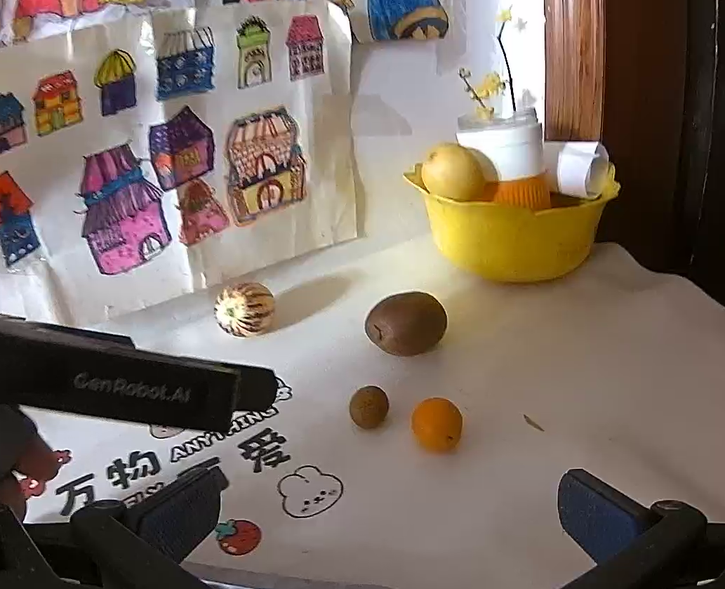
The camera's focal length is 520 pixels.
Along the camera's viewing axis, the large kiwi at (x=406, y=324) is 40.2 cm out.
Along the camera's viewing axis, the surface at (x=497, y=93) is 51.5 cm out.
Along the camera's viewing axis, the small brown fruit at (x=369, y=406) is 35.0 cm out.
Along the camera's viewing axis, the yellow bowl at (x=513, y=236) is 45.0 cm out.
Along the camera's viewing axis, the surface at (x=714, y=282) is 72.0 cm out.
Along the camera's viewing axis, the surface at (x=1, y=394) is 11.4 cm out.
